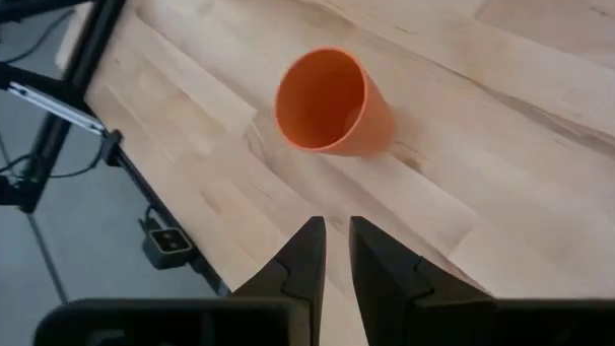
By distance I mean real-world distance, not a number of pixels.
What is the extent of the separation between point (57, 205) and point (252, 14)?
8.885ft

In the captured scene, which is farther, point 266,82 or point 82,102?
point 82,102

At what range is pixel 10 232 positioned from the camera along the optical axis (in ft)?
9.238

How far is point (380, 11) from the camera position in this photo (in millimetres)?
336

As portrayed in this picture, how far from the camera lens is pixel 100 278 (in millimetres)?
2007

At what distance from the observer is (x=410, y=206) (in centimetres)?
30.1

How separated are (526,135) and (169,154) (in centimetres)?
44.3

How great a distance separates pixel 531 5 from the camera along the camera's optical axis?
26.9cm

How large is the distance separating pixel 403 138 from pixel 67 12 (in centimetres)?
77.1

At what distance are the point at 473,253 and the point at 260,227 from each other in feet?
0.741

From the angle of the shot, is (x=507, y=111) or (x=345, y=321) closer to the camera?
(x=507, y=111)

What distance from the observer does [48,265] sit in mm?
2399

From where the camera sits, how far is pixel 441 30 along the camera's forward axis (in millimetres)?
303

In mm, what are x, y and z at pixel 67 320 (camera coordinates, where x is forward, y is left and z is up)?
(35, 25, -16)

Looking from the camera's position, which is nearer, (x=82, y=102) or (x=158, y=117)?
(x=158, y=117)

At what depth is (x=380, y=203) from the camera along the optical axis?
31.6 centimetres

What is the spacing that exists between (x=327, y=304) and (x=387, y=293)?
0.283 meters

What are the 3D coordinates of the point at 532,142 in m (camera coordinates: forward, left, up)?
(0.258, -0.179, 0.024)

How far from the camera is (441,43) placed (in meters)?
0.302

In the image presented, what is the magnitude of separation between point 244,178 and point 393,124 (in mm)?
193

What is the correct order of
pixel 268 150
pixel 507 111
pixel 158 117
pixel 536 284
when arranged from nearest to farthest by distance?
pixel 536 284 < pixel 507 111 < pixel 268 150 < pixel 158 117

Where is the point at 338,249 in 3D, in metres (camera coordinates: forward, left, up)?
(0.333, -0.032, -0.077)

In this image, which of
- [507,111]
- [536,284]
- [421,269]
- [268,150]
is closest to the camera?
[421,269]
